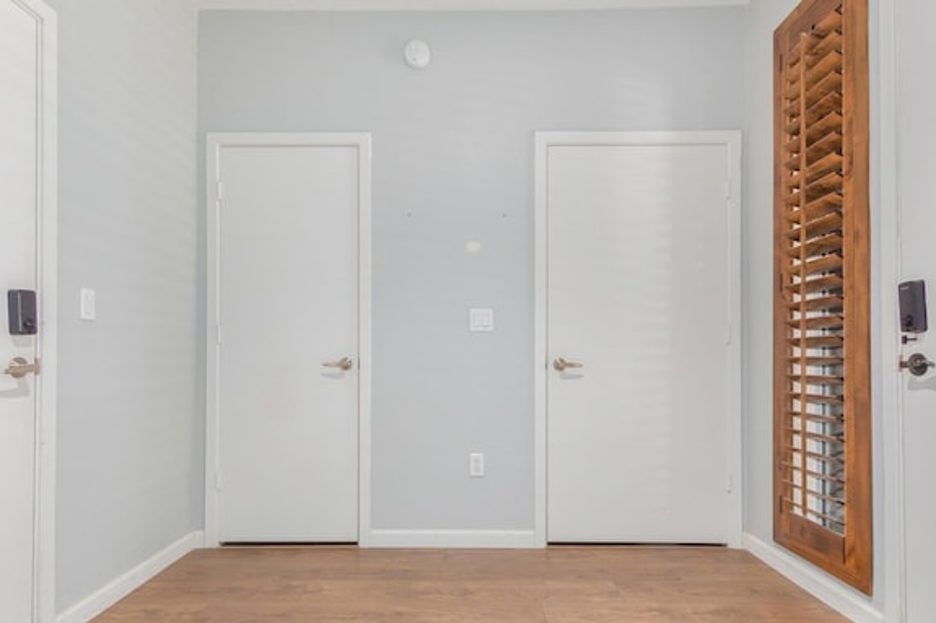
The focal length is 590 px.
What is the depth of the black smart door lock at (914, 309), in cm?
178.1
